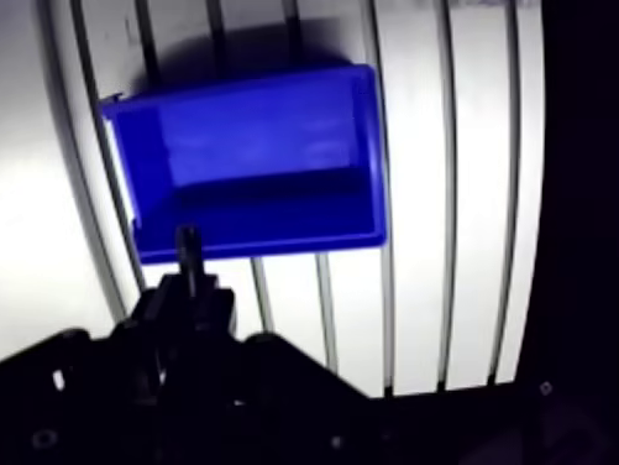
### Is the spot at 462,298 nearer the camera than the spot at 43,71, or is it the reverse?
The spot at 43,71

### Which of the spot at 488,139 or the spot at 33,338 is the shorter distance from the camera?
The spot at 488,139

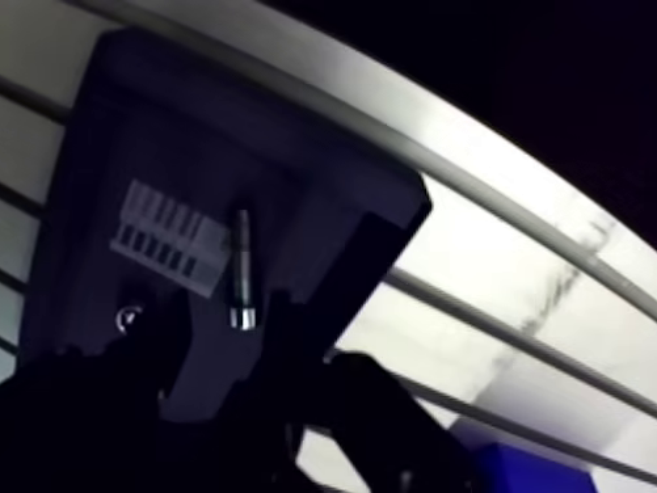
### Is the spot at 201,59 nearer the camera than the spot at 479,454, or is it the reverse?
The spot at 201,59

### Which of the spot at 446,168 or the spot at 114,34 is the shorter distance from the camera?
The spot at 114,34

